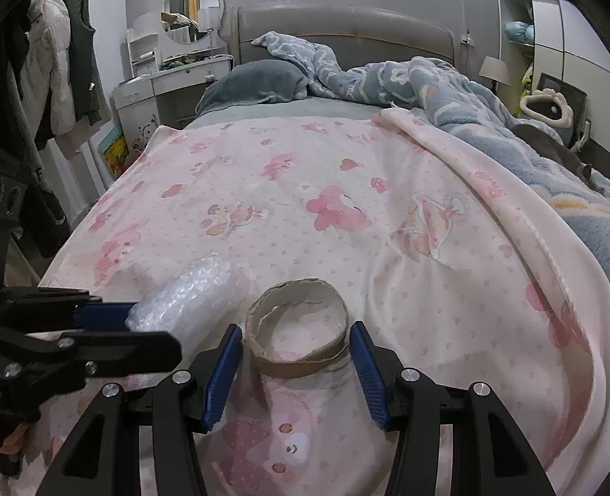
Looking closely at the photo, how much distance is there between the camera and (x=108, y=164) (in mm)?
1089

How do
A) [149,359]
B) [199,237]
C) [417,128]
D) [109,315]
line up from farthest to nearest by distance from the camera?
1. [417,128]
2. [199,237]
3. [109,315]
4. [149,359]

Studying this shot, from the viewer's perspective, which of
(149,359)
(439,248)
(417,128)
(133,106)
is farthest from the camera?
(133,106)

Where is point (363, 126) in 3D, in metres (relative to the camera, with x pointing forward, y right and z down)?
(0.430, 0.112, -0.229)

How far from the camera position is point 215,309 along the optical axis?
0.116 metres

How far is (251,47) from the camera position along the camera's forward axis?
3.561 feet

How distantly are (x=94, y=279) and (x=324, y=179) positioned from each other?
9.32 inches

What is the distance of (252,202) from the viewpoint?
0.740ft

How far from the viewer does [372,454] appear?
0.241 feet

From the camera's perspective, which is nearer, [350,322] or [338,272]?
[350,322]

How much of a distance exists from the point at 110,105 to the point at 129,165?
0.448m

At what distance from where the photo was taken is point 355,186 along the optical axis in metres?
0.238

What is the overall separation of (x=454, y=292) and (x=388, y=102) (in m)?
0.703

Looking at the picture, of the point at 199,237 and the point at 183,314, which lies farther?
the point at 199,237

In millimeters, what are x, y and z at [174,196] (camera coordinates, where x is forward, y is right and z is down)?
(244, -140, -57)

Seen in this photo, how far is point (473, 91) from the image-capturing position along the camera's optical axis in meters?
0.475

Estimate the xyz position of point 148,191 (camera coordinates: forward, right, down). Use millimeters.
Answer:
(264, -190, -72)

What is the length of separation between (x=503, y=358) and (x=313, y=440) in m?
0.095

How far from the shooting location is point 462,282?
0.119m

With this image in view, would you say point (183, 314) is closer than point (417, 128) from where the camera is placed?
Yes

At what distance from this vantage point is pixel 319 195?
22.6 centimetres

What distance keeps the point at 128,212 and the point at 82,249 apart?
0.068 m

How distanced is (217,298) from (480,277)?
13.7 centimetres
